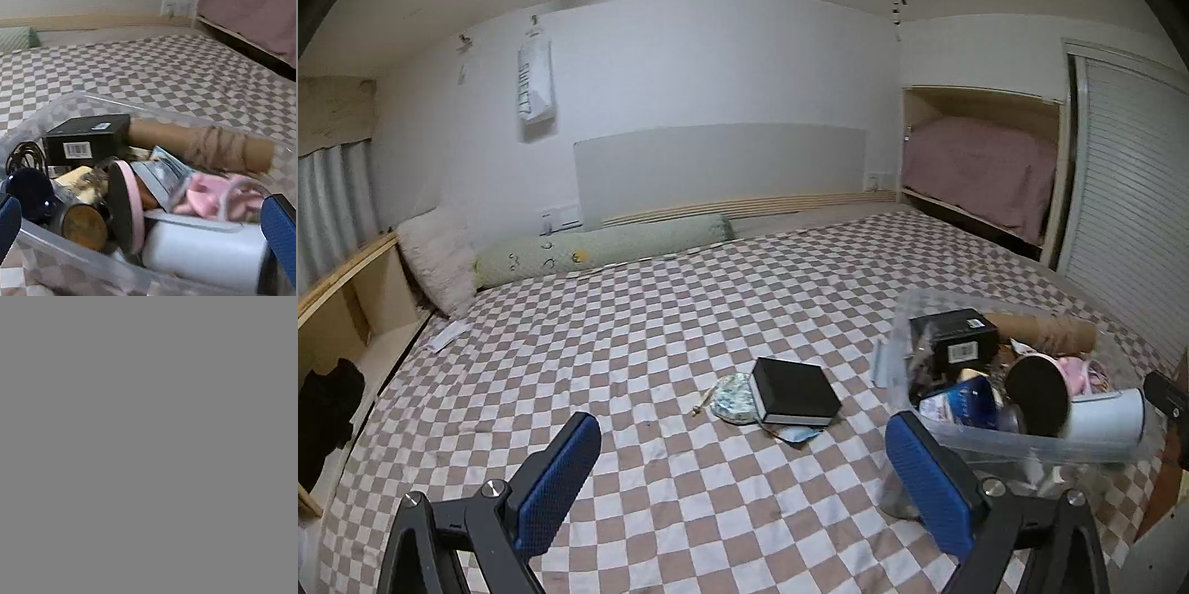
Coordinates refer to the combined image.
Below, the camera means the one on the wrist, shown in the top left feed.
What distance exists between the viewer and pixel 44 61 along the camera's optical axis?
94.0cm

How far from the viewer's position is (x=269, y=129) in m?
0.732

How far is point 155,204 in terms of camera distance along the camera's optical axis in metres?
0.304

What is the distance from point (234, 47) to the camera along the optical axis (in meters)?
1.407

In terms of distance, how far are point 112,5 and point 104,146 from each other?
3.683ft

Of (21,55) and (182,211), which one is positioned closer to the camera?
(182,211)

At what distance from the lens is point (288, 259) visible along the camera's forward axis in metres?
0.090

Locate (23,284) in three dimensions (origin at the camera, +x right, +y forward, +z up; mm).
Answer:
(-166, 332, -191)

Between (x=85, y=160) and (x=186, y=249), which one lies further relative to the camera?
(x=85, y=160)

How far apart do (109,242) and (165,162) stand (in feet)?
0.380

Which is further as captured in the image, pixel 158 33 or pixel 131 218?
pixel 158 33

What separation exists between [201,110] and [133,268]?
24.88 inches

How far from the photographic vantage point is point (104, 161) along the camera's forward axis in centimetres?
30.9

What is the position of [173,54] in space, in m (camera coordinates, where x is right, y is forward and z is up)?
(0.105, 1.122, 0.381)

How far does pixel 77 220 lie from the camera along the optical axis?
0.246 m

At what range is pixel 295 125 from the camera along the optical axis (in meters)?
0.756

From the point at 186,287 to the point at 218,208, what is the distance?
9.1cm
